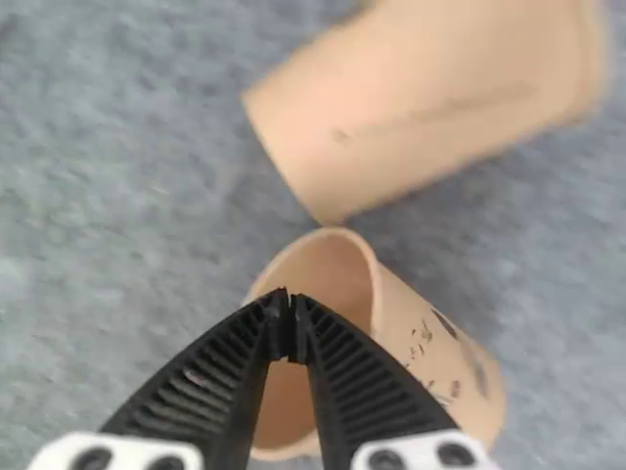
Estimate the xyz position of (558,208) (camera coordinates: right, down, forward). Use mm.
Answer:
(106, -12, 200)

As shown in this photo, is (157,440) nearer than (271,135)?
Yes

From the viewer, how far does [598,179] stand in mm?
199

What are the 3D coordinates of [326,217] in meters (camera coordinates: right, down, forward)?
(0.001, -0.006, 0.142)

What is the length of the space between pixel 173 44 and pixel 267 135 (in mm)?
69

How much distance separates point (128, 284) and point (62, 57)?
89 mm

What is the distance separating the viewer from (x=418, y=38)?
0.114 metres

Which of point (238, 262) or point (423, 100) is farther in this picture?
point (238, 262)

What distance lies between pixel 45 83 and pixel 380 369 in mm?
158

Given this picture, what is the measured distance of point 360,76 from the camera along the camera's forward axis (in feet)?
0.392

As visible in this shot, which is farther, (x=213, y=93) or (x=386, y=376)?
(x=213, y=93)

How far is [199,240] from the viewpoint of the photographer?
182 millimetres

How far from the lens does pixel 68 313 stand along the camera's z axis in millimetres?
181

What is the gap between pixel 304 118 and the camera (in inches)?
4.93

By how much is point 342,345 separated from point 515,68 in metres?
0.083

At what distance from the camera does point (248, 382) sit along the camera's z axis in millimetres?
98

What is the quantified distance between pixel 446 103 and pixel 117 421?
106mm

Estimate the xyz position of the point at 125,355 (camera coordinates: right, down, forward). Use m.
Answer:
(-0.084, 0.051, 0.188)

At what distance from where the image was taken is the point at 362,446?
79mm

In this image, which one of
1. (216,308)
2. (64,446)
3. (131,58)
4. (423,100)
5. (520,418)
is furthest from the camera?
(520,418)

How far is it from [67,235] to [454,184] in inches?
6.30

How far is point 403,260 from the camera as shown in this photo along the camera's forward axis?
0.196 meters

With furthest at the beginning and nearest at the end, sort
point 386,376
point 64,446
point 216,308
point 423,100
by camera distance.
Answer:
point 216,308
point 423,100
point 386,376
point 64,446
